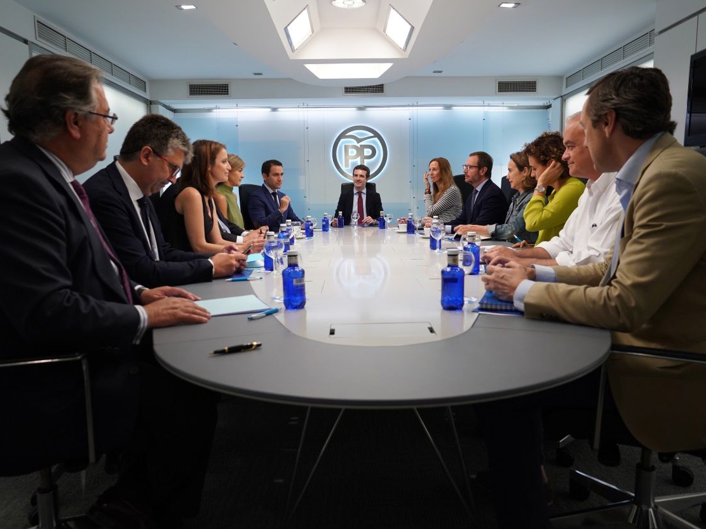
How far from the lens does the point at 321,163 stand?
9.64m

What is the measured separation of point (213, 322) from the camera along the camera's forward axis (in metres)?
1.53

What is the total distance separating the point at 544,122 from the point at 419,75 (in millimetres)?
2626

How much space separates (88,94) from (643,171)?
62.3 inches

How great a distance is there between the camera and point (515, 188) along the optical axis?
4.24 metres

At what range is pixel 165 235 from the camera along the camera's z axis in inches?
130

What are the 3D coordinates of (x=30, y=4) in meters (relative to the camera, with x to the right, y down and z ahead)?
(-3.30, -2.66, 5.44)

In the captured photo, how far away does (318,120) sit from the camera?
375 inches

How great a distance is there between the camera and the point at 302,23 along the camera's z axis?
5.54m

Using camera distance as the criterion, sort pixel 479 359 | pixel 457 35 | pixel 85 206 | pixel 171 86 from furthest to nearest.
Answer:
pixel 171 86, pixel 457 35, pixel 85 206, pixel 479 359

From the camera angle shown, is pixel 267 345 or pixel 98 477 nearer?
pixel 267 345

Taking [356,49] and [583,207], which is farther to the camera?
[356,49]

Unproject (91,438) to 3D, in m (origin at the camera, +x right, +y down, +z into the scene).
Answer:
(-0.66, 0.44, 1.34)

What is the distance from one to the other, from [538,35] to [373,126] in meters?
3.61

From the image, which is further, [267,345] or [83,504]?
[83,504]

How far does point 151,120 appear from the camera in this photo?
240 cm

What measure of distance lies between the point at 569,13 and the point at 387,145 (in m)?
4.29

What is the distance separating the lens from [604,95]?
1.55 meters

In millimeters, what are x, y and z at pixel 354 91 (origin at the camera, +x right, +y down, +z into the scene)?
(33, -2933, 8877)

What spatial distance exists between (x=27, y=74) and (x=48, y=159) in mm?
239

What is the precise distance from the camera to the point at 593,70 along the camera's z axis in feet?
25.3

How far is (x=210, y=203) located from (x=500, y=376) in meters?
2.93

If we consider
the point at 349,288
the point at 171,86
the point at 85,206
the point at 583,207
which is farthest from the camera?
the point at 171,86
